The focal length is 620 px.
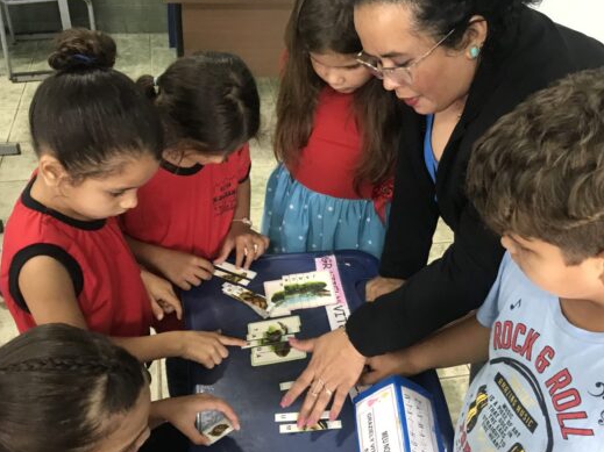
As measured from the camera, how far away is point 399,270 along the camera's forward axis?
5.09 ft

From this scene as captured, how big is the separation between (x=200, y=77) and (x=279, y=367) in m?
0.64

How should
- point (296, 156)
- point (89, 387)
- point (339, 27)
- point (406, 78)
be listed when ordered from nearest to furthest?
point (89, 387)
point (406, 78)
point (339, 27)
point (296, 156)

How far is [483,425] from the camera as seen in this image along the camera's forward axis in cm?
101

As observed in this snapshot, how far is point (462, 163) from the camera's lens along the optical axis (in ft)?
3.73

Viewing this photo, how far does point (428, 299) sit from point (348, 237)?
64 cm

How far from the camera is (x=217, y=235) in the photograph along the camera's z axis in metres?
1.65

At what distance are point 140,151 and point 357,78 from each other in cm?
57

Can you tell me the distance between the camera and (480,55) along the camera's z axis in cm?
110

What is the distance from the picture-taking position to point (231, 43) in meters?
3.44

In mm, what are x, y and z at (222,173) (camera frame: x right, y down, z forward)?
(-204, -135, 1609)

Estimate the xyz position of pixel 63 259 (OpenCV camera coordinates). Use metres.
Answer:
(-0.44, 0.06, 1.17)

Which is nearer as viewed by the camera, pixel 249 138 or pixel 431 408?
pixel 431 408

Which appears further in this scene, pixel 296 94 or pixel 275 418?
pixel 296 94

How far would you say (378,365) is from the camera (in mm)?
1233

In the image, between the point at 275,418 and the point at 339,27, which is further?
the point at 339,27

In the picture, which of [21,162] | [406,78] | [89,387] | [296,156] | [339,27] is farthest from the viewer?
[21,162]

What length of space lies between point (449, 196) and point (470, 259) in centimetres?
16

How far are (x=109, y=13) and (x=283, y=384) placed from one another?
4.23m

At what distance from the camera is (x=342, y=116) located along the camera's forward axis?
161 centimetres

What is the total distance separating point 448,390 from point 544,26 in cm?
160

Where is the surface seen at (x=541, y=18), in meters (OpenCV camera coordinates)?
(0.44, -0.38, 1.12)

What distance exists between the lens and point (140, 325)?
142cm
